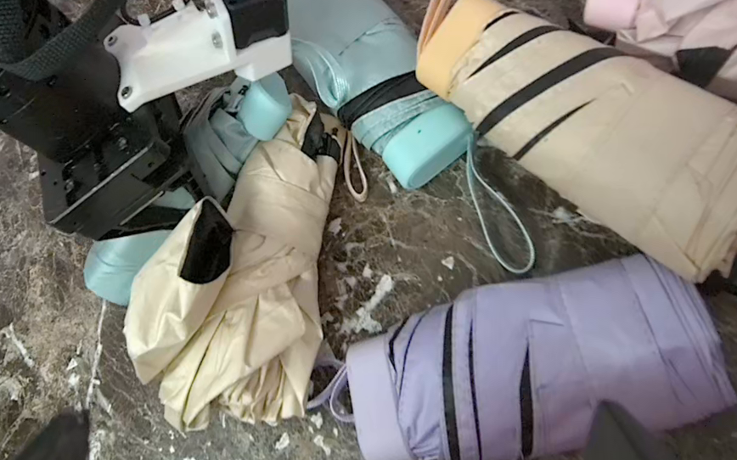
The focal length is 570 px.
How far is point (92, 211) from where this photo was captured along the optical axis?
0.842 feet

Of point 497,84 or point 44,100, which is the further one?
point 497,84

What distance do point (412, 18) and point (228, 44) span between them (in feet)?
0.541

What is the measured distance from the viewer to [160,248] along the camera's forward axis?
0.279 m

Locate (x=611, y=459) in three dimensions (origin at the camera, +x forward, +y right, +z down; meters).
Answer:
(0.101, 0.037, 0.032)

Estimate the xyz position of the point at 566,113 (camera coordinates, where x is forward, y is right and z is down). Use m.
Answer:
(0.253, 0.085, -0.049)

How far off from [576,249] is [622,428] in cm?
22.3

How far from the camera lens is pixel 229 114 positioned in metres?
0.294

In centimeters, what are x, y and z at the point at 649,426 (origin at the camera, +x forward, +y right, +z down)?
(26.0, 11.1, 7.0)

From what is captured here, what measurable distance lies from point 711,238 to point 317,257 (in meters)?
0.199

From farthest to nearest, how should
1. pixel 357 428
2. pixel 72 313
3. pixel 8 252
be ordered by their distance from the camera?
pixel 8 252, pixel 72 313, pixel 357 428

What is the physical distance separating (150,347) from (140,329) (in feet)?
0.033

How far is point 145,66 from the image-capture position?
0.794 ft

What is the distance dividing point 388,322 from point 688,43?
19.4 centimetres

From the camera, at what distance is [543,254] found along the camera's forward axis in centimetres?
31.3

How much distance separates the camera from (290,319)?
29.1 cm

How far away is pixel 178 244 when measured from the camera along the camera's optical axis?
10.73 inches

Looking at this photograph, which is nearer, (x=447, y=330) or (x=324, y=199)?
(x=447, y=330)

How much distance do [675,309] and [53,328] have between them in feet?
1.243

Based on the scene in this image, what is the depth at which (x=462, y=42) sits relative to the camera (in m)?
0.286

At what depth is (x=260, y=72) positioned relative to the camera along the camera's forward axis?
27.1 centimetres

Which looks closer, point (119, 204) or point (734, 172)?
point (734, 172)

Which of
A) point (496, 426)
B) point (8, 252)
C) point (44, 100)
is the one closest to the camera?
point (44, 100)
